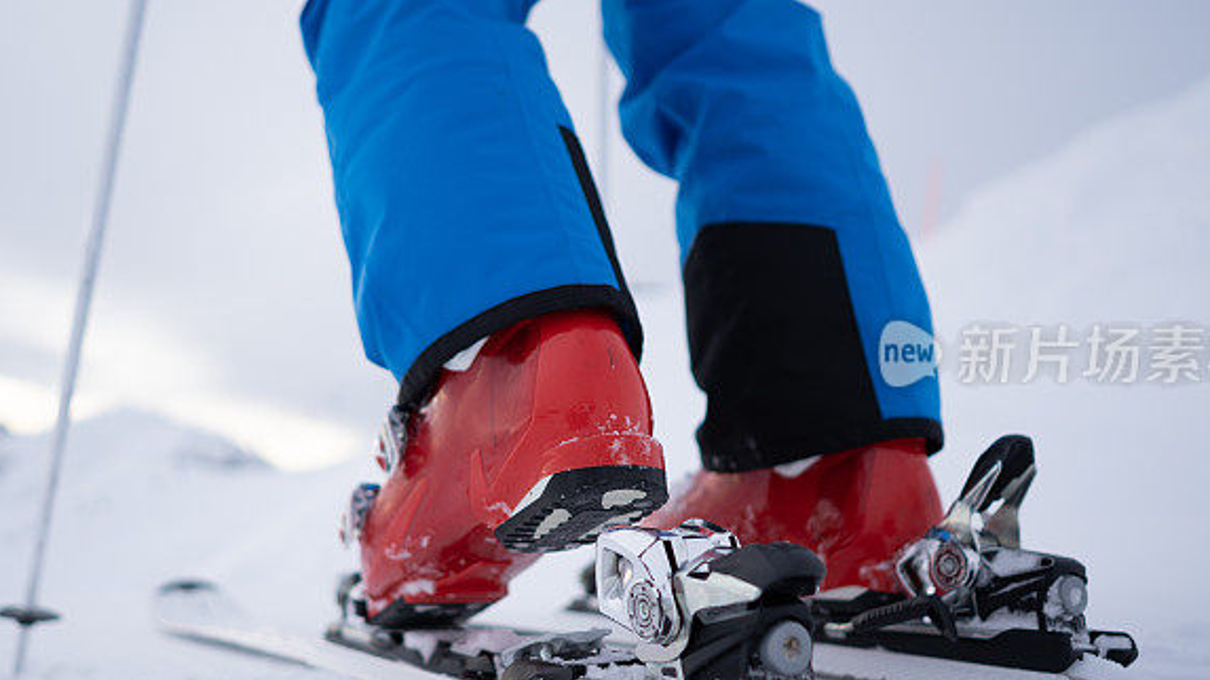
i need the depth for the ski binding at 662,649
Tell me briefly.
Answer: Around 20 inches.
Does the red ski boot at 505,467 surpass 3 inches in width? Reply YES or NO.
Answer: YES
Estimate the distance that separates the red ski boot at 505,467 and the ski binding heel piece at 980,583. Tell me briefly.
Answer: 14 inches
